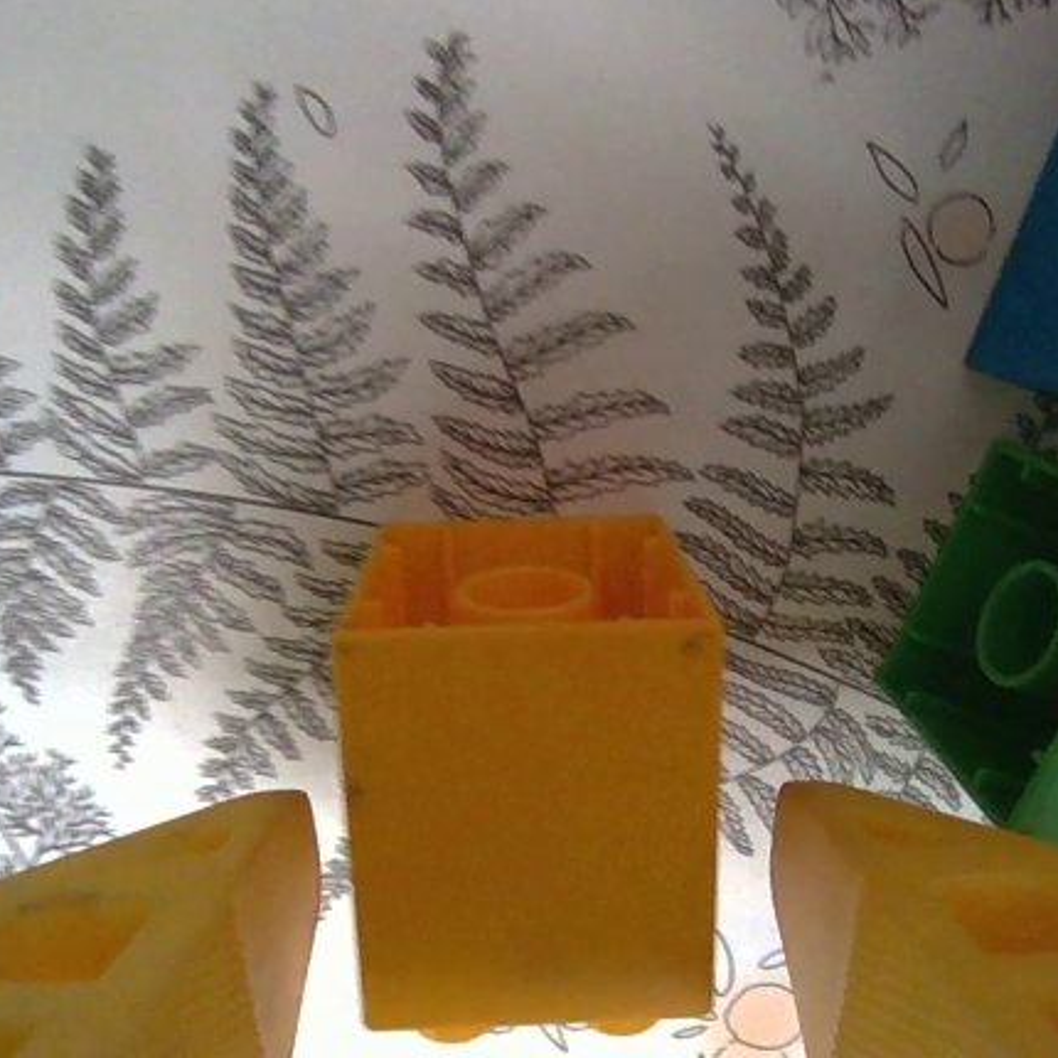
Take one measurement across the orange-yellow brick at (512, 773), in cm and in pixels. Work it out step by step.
Actual span ≈ 3.0 cm
Endpoints: (346, 778), (715, 768)
Span in the image = √((715 − 346)² + (778 − 768)²) = 369 px
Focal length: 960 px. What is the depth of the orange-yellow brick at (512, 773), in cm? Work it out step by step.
Depth = focal length × actual span / span in the image = 960 × 3.0 / 369 = 7.8 cm
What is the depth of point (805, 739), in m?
0.114
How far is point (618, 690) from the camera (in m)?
0.076
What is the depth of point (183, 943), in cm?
6.3
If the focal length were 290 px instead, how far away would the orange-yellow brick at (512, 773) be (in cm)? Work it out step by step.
Depth = focal length × actual span / span in the image = 290 × 3.0 / 369 = 2.4 cm
